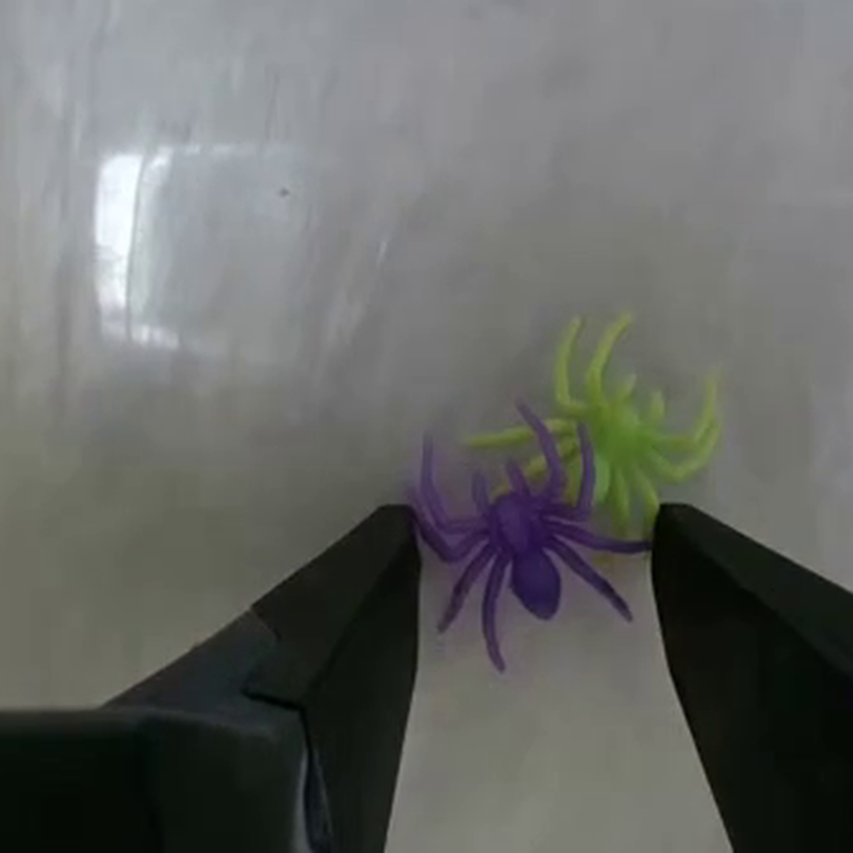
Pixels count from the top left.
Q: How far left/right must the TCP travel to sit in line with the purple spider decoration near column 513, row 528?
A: left 0.1 inches
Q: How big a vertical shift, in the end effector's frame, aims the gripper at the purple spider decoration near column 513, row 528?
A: up 0.2 inches
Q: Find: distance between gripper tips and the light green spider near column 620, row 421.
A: ~0.8 inches
